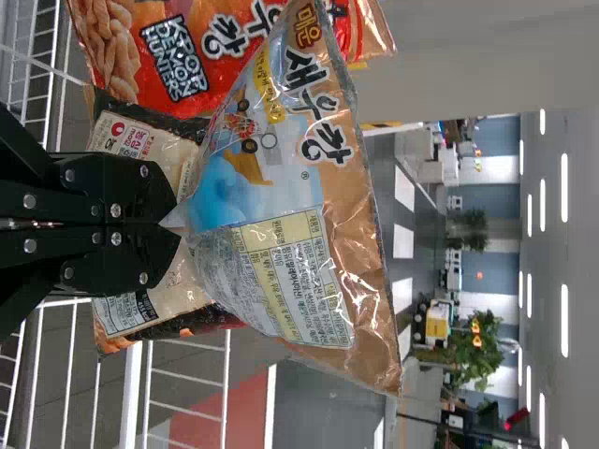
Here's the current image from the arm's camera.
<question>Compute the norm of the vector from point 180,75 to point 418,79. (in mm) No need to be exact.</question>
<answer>1481</answer>
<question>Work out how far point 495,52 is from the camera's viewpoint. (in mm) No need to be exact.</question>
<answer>1291</answer>
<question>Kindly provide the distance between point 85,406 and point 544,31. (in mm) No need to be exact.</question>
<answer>1500</answer>
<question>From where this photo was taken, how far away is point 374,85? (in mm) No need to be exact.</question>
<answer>1626</answer>
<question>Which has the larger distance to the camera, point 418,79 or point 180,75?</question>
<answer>point 418,79</answer>
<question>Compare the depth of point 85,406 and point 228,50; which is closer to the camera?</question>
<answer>point 228,50</answer>
